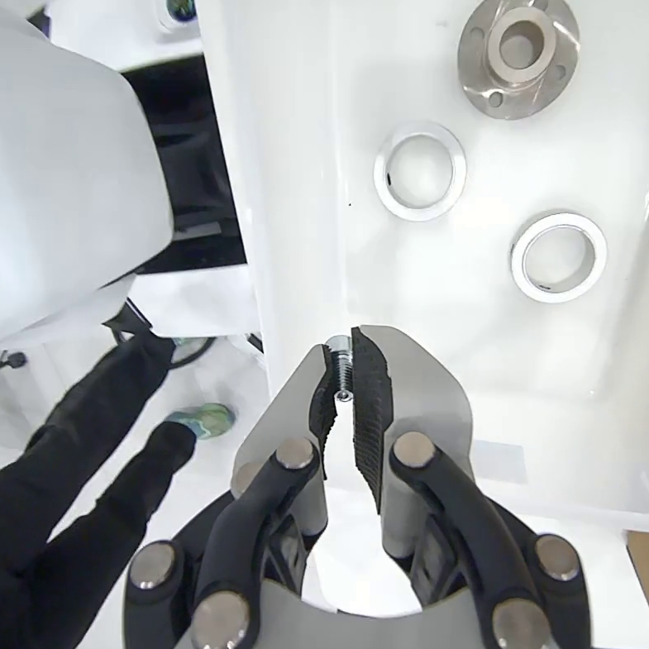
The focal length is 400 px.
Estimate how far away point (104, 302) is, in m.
0.344
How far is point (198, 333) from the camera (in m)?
0.777
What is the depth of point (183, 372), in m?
1.277
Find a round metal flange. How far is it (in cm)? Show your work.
Position in the image: (553, 73)
Opposite edges: (457, 52), (578, 52)
Size in the image = 578 - 457 = 121 px
True size ≈ 5.5 cm
Distance = focal length × true size / size in the image = 400 × 5.5 / 121 = 18.2 cm
